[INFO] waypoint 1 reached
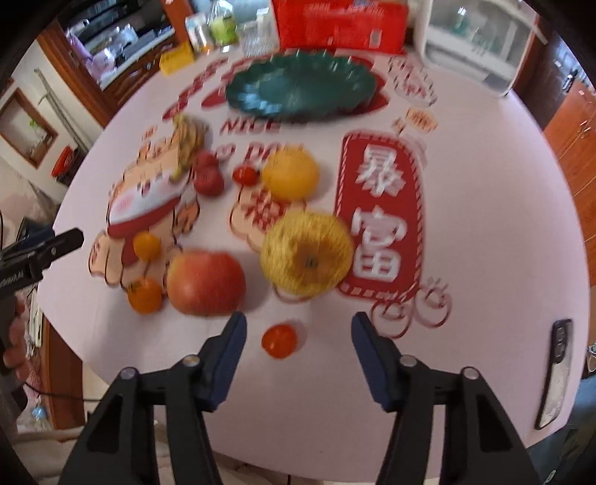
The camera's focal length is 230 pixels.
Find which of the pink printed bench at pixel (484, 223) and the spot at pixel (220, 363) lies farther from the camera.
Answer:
The pink printed bench at pixel (484, 223)
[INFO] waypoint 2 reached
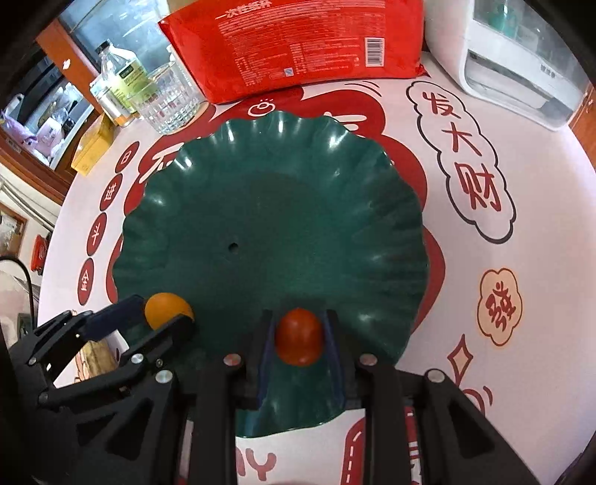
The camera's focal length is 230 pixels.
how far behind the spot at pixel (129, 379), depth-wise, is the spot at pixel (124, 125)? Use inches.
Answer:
9.9 inches
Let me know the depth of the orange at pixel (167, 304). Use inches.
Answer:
5.2 inches
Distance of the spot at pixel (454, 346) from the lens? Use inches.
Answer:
4.5 inches
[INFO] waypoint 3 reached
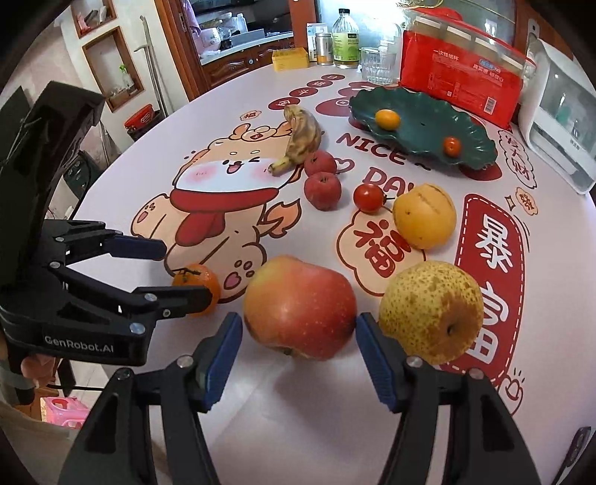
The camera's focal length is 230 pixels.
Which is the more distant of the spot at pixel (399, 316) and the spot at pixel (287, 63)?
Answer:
The spot at pixel (287, 63)
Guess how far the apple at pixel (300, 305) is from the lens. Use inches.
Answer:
4.1 inches
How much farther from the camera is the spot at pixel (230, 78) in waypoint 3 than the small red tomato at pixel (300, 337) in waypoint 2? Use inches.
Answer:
40.5 inches
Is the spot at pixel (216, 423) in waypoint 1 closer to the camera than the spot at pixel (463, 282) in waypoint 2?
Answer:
No
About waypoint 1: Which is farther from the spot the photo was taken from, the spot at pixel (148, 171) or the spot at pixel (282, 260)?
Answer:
The spot at pixel (148, 171)
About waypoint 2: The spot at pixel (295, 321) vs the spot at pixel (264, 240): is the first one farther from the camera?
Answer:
No
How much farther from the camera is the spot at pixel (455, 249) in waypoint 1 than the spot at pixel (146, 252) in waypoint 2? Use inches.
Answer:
1.3 inches
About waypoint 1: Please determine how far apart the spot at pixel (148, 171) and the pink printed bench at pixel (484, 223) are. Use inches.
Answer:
18.6 inches
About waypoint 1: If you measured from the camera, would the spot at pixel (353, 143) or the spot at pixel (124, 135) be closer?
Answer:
The spot at pixel (353, 143)
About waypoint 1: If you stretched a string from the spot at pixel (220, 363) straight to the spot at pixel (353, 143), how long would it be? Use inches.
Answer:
10.6 inches
